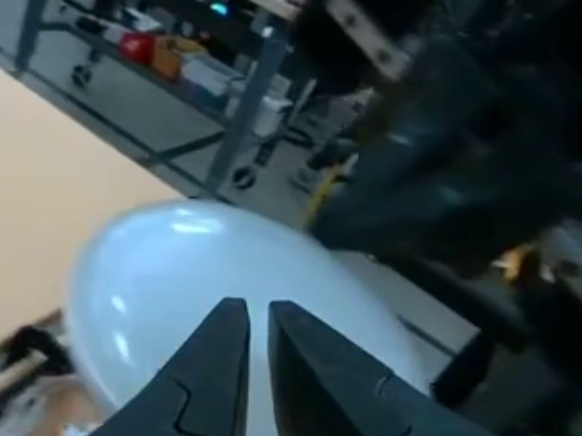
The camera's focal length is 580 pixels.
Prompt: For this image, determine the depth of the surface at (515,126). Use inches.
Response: 7 in

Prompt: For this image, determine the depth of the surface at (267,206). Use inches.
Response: 106 in

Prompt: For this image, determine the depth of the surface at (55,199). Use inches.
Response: 33 in

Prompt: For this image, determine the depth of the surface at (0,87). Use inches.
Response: 41 in

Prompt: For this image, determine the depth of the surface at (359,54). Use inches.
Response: 9 in

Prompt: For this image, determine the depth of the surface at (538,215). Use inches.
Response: 7 in

